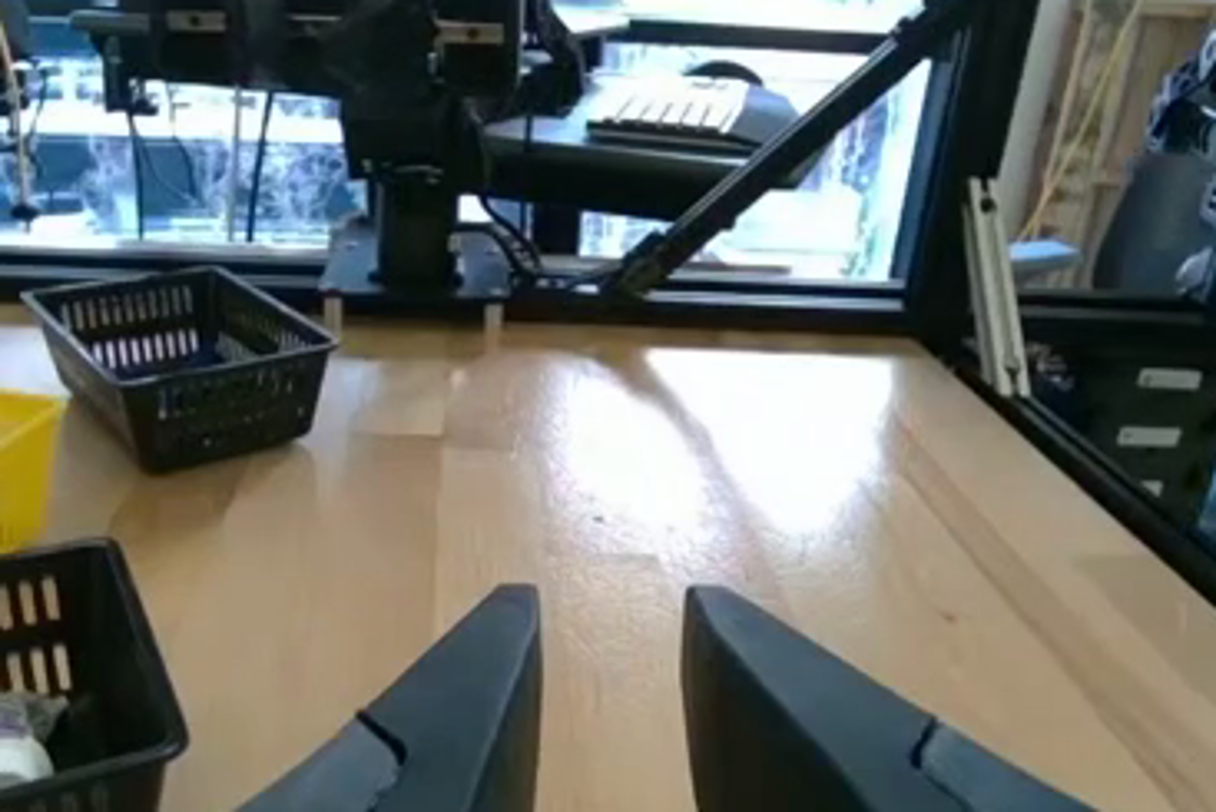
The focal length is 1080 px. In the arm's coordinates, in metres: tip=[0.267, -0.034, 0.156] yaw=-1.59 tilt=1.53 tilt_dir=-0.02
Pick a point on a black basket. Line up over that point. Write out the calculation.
Black basket: at (21, 621)
Spot straight below the gripper: below the picture
Error right in the picture ≈ -0.155 m
Error up in the picture ≈ 0.195 m
Picture right, in the arm's axes = (cos(yaw), sin(yaw)) = (cos(-1.59), sin(-1.59)) = (-0.019, -1.000)
Picture up, in the arm's axes = (-sin(yaw), cos(yaw)) = (1.000, -0.019)
Move = error right × picture right + error up × picture up = -0.155 × (-0.019, -1.000) + 0.195 × (1.000, -0.019) = (0.198, 0.151) m
Target = tip + move = (0.267, -0.034) + (0.198, 0.151) = (0.465, 0.117) m
Distance to move = √(0.198² + 0.151²) = 0.249 m
Lined up to begin with (within 0.02 m)? 0.249 ≥ 0.02, so no
